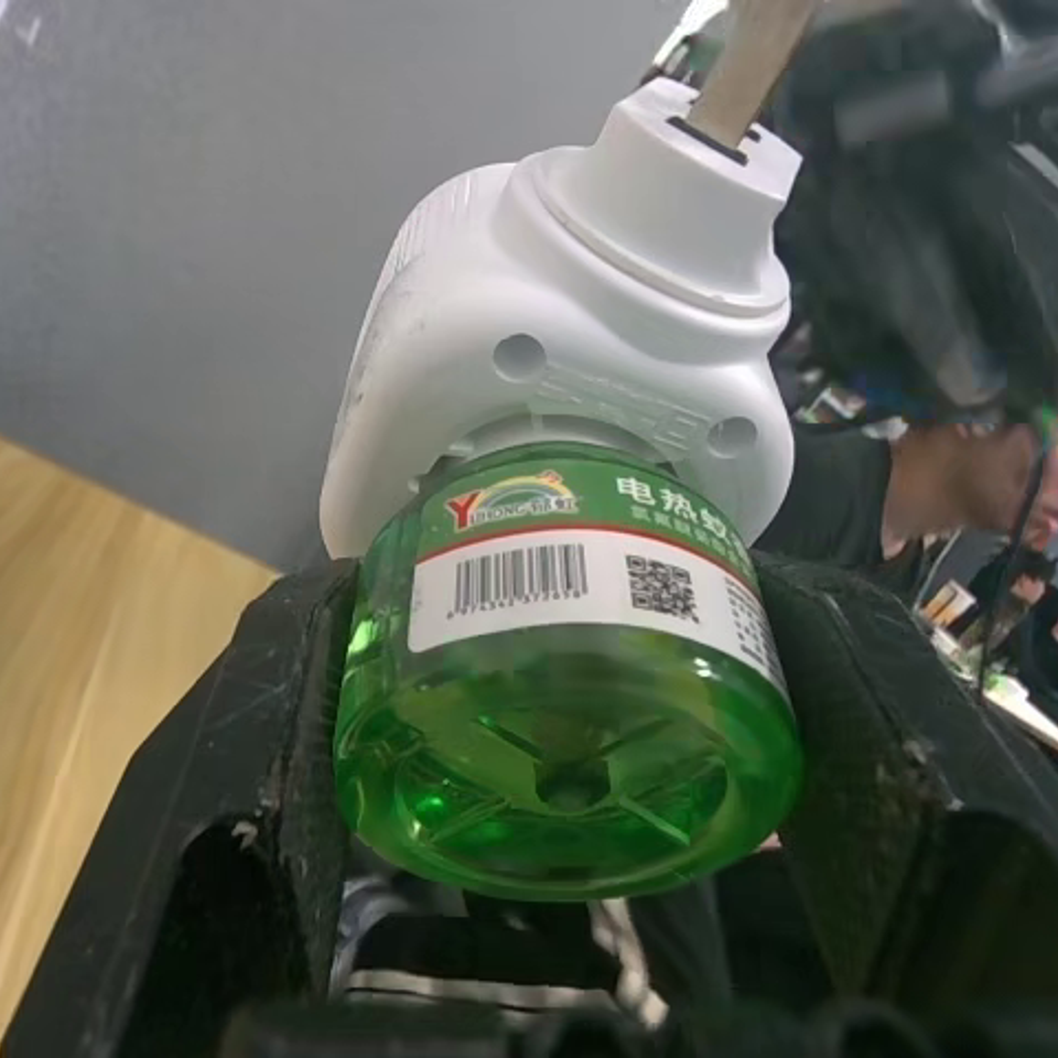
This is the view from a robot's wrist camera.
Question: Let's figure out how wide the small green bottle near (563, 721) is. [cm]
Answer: Something like 3.7 centimeters.

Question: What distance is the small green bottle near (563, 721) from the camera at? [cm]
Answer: 7.2 centimeters.

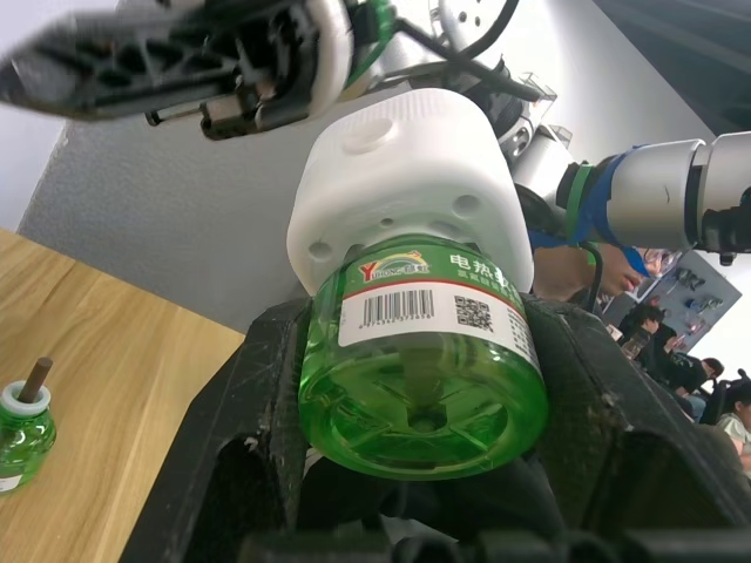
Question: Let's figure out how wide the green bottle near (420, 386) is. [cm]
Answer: Something like 3.7 centimeters.

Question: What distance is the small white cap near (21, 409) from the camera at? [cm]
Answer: 23.4 centimeters.

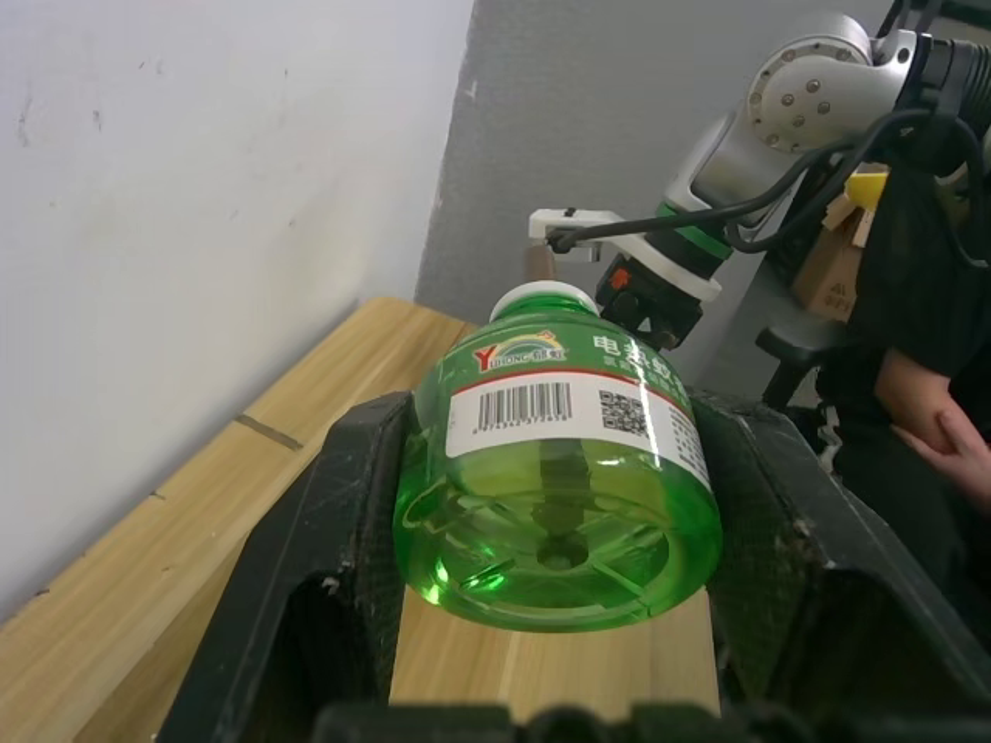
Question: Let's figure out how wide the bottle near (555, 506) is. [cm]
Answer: Something like 3.7 centimeters.

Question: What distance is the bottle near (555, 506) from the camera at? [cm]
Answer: 6.9 centimeters.

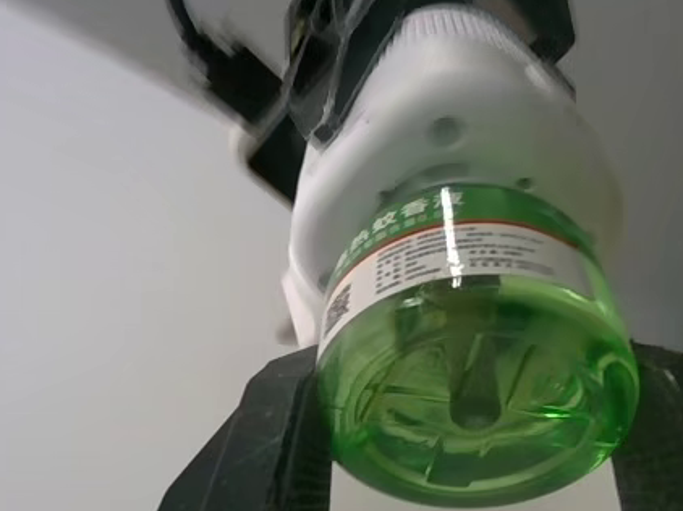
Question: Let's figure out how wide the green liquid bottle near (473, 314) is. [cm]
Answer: Something like 3.8 centimeters.

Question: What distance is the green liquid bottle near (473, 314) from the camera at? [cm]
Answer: 7.5 centimeters.

